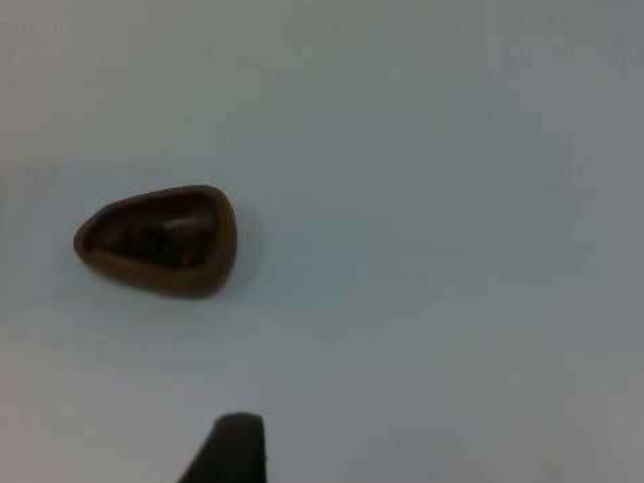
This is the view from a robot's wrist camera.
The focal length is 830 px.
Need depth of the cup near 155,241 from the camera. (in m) 0.495 m
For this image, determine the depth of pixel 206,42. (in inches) 25.2 in
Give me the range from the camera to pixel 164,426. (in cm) 42.7 cm
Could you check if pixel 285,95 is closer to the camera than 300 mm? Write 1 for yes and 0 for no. 0
